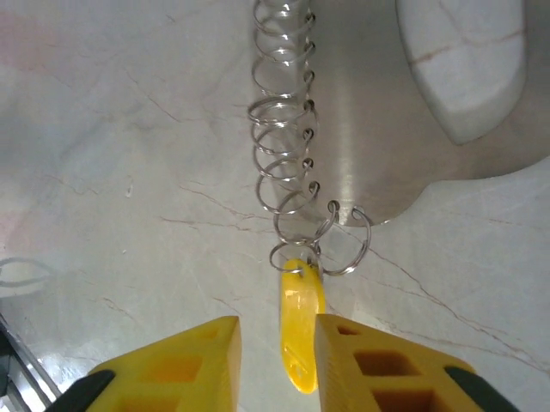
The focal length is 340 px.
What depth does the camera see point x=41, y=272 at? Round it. I'd estimate 0.27 m.
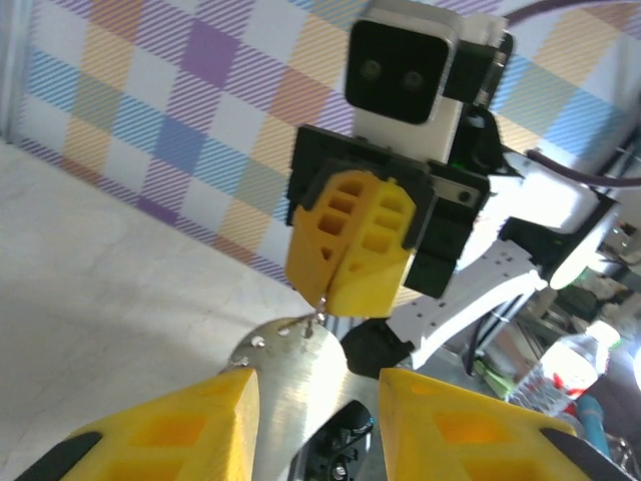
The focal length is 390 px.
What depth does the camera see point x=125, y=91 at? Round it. I'd estimate 0.73 m.
